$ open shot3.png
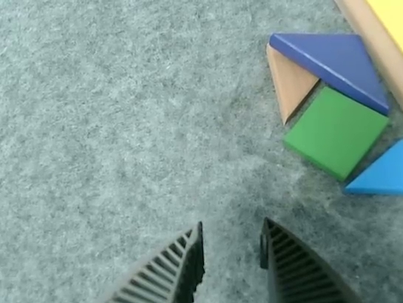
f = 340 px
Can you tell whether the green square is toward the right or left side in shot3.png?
Right.
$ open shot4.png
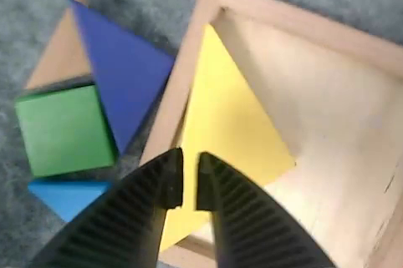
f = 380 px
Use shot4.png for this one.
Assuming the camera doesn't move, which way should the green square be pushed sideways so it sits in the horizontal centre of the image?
Right.
